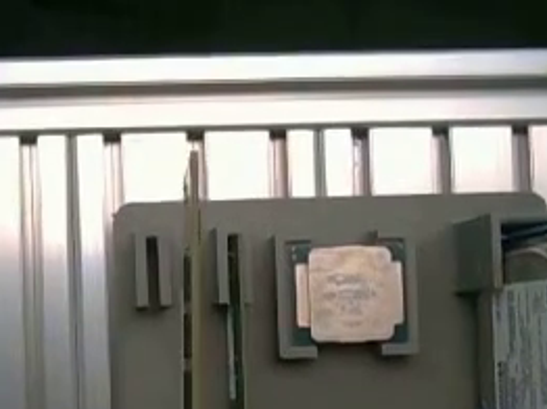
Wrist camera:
Let me know the depth of the point at (378, 122).
approximately 422 mm
What's the camera's distance to the point at (126, 203)?
approximately 388 mm
What's the depth to the point at (541, 385)?
approximately 339 mm
Camera-to-point at (337, 197) range?
approximately 405 mm
Estimate the distance that separates the point at (337, 197) and the point at (481, 305).
approximately 83 mm
